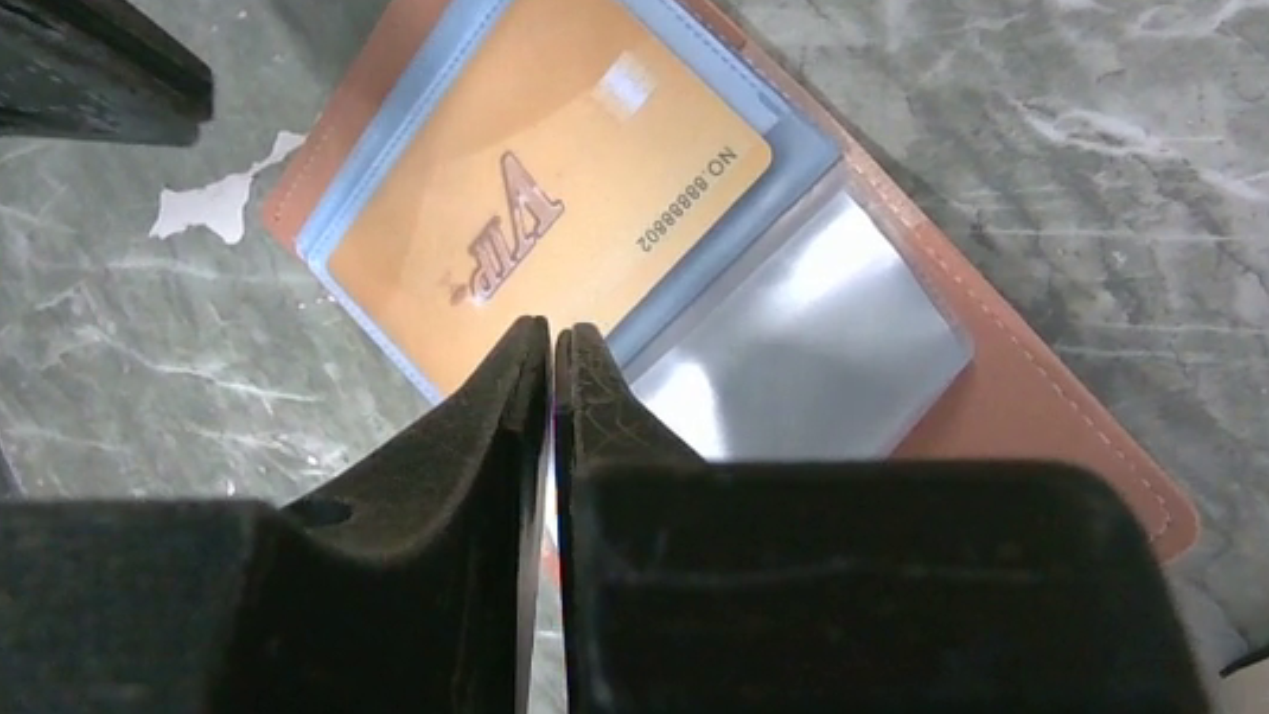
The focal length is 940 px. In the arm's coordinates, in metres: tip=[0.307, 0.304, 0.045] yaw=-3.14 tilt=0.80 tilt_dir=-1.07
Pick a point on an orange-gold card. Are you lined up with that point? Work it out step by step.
Orange-gold card: at (575, 160)
Spot straight below the gripper: (632, 290)
Gap right in the picture ≈ -0.011 m
Gap up in the picture ≈ 0.024 m
Picture right, in the arm's axes = (cos(yaw), sin(yaw)) = (cos(-3.14), sin(-3.14)) = (-1.000, -0.002)
Picture up, in the arm's axes = (-sin(yaw), cos(yaw)) = (0.002, -1.000)
Move = gap right × picture right + gap up × picture up = -0.011 × (-1.000, -0.002) + 0.024 × (0.002, -1.000) = (0.011, -0.024) m
Goal = tip + move = (0.307, 0.304) + (0.011, -0.024) = (0.318, 0.280) m
Length of the move = √(0.011² + (-0.024)²) = 0.026 m
Lined up (within 0.02 m)? 0.026 ≥ 0.02, so no
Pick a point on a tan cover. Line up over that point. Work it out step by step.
Tan cover: at (1016, 406)
Spot straight below the gripper: (632, 290)
Gap right in the picture ≈ 0.065 m
Gap up in the picture ≈ -0.014 m
Picture right, in the arm's axes = (cos(yaw), sin(yaw)) = (cos(-3.14), sin(-3.14)) = (-1.000, -0.002)
Picture up, in the arm's axes = (-sin(yaw), cos(yaw)) = (0.002, -1.000)
Move = gap right × picture right + gap up × picture up = 0.065 × (-1.000, -0.002) + (-0.014) × (0.002, -1.000) = (-0.065, 0.014) m
Goal = tip + move = (0.307, 0.304) + (-0.065, 0.014) = (0.242, 0.318) m
Length of the move = √((-0.065)² + 0.014²) = 0.066 m
Already lined up (within 0.02 m)? 0.066 ≥ 0.02, so no
